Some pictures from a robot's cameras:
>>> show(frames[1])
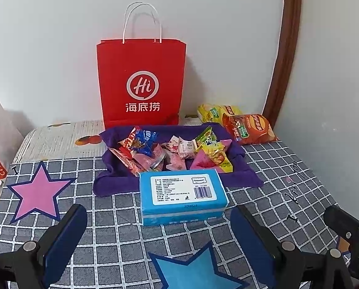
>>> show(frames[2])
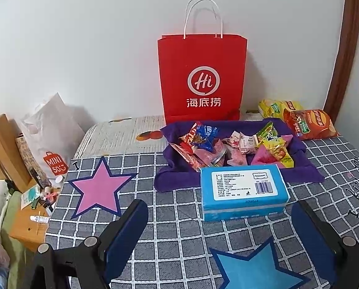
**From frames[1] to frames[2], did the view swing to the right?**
No

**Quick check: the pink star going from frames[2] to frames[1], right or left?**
Left

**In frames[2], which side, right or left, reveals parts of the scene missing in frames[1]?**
Left

